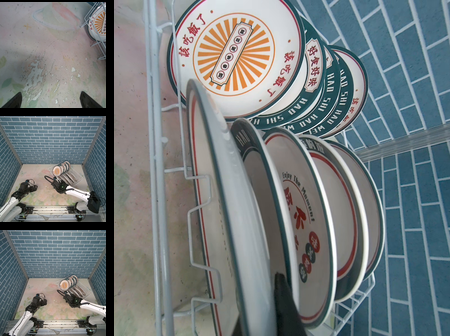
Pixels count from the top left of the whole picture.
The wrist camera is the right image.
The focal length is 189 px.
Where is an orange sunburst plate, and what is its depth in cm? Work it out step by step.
Position in the image: (236, 55)
Endpoints: (167, 60), (301, 60)
Span in the image = 301 - 167 = 134 px
True span ≈ 17.0 cm
Distance from the camera = focal length * true span / span in the image = 189 * 17.0 / 134 = 24.0 cm
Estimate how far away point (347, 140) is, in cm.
67.3
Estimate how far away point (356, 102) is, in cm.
34.9
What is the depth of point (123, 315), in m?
0.18
